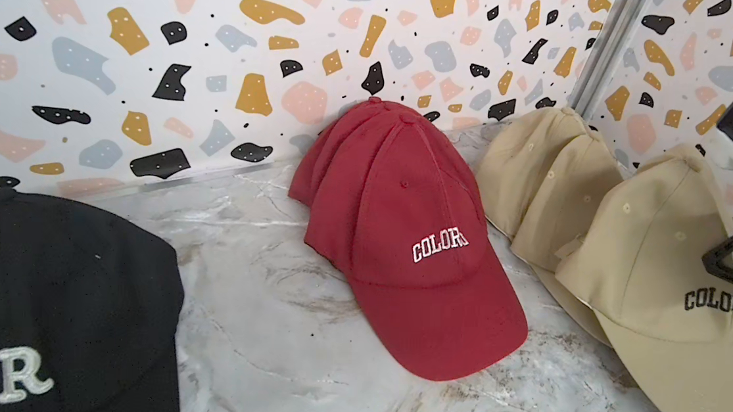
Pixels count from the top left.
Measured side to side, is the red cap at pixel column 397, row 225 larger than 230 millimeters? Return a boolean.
false

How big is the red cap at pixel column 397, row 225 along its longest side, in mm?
242 millimeters

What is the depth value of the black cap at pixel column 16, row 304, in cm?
27.7 centimeters

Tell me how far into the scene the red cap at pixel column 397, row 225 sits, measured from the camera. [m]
0.406 meters

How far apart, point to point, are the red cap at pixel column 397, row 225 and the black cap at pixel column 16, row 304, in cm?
27.1 centimeters

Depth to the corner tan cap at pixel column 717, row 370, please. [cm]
38.0 centimeters

